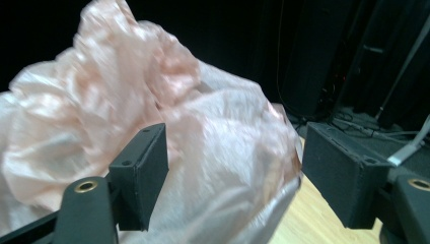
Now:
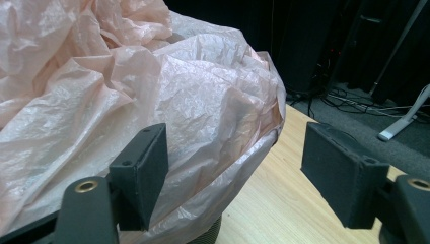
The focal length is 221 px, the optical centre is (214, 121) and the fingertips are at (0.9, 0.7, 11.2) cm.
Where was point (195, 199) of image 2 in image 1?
[236, 239]
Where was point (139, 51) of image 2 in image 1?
[184, 114]
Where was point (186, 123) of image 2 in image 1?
[226, 172]
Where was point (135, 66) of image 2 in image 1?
[180, 125]
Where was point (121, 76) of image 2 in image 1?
[170, 134]
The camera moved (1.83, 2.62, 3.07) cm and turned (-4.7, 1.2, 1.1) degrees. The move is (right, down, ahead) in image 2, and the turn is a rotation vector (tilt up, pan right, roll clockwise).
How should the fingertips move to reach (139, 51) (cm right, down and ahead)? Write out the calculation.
Same point in image 1: (184, 114)
Lens distortion: small
Without the rotation = (184, 114) rotated by (4.7, -1.2, -1.1) degrees = (179, 96)
Shift in y = 96 - 51 = 45 px
Pixels from centre = 96 - 121 = -25 px
Depth = (focal length * move down - pixels from centre * move ahead) / shift = (221 * 2.62 - (-25) * 3.07) / 45 = (579.02 - (-76.75)) / 45 = 655.77 / 45 = 14.6 cm
Right of the camera = (x - centre x) * depth / focal length = (139 - 214) * 14.6 / 221 = -5.0 cm
Down from the camera = (y - centre y) * depth / focal length = (51 - 121) * 14.6 / 221 = -4.6 cm
Offset = (right, down, depth) - fingertips = (-5.0, -4.6, 14.6) - (0.9, 0.7, 11.2) = (-5.9, -5.3, 3.4) cm
If I closed now, would that point be between the fingertips? no
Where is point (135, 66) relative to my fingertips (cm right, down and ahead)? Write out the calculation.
Same point in image 1: (180, 125)
Lens distortion: small
Without the rotation = (180, 125) rotated by (4.7, -1.2, -1.1) degrees = (175, 108)
Shift in y = 108 - 66 = 42 px
Pixels from centre = 108 - 121 = -13 px
Depth = (focal length * move down - pixels from centre * move ahead) / shift = (221 * 2.62 - (-13) * 3.07) / 42 = (579.02 - (-39.91)) / 42 = 618.93 / 42 = 14.7 cm
Right of the camera = (x - centre x) * depth / focal length = (135 - 214) * 14.7 / 221 = -5.3 cm
Down from the camera = (y - centre y) * depth / focal length = (66 - 121) * 14.7 / 221 = -3.7 cm
Offset = (right, down, depth) - fingertips = (-5.3, -3.7, 14.7) - (0.9, 0.7, 11.2) = (-6.2, -4.4, 3.5) cm
If I closed now, would that point be between the fingertips? no
